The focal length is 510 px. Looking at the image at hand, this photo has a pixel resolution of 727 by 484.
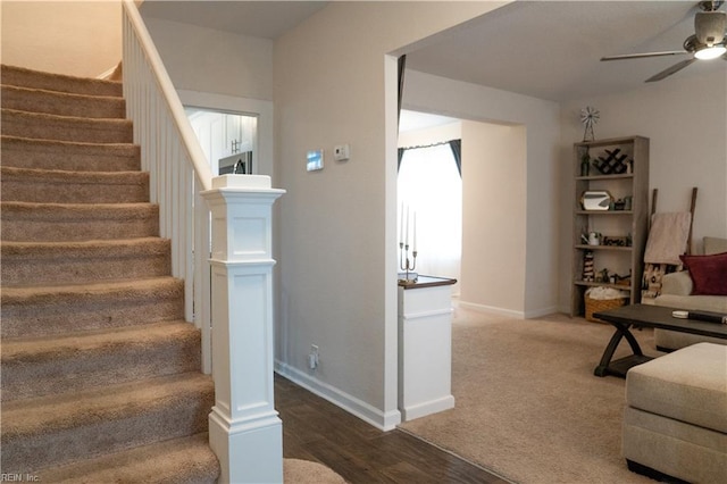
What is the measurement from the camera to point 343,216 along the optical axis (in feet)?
10.6

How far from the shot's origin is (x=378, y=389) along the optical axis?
2.93 meters

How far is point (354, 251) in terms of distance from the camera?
123 inches

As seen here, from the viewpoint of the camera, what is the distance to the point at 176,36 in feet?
11.9

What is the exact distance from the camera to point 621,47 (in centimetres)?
400

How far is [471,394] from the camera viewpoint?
3.39m

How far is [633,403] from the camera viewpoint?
7.64 ft

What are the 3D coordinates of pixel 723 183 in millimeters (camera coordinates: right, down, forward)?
(3460, -563, 4926)

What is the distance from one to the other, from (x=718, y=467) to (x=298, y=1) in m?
3.31

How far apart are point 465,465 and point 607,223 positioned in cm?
430

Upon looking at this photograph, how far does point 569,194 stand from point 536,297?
1.28 meters

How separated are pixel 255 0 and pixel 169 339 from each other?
227 centimetres

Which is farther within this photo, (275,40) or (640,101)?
(640,101)

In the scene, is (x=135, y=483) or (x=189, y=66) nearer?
(x=135, y=483)

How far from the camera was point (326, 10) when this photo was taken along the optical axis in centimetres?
336

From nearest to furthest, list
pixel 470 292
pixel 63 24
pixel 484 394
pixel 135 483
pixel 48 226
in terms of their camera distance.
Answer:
pixel 135 483, pixel 48 226, pixel 484 394, pixel 63 24, pixel 470 292

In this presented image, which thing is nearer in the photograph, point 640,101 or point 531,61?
point 531,61

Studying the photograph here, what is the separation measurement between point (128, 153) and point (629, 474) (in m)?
3.14

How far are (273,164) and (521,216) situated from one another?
10.1 ft

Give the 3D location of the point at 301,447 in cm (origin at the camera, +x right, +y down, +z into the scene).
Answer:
(-32, 106, 265)

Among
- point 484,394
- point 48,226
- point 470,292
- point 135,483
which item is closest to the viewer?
point 135,483

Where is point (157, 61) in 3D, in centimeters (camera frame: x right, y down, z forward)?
(-104, -91, 257)

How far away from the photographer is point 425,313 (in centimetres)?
304
